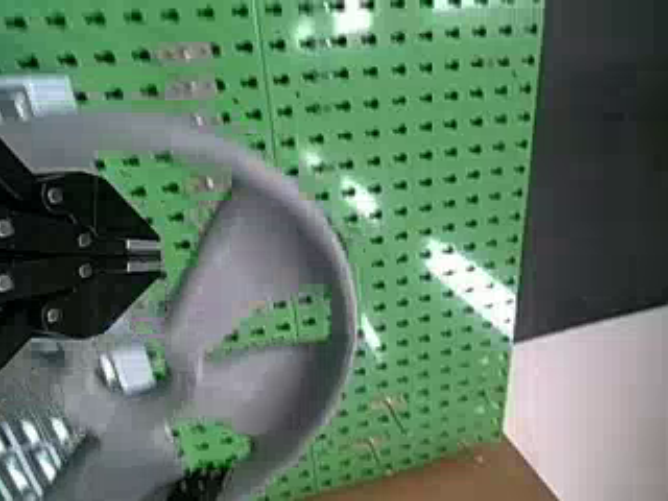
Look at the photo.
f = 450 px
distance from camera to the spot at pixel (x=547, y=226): 103.4 centimeters.
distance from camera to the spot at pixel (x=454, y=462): 113.7 centimeters.
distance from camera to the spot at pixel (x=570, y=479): 145.7 centimeters.
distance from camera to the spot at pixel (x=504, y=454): 115.2 centimeters.
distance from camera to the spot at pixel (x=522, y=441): 132.9 centimeters.
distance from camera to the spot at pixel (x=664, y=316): 128.0 centimeters.
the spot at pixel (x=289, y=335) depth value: 88.7 centimeters.
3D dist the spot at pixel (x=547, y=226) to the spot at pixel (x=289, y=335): 64.1 centimeters.
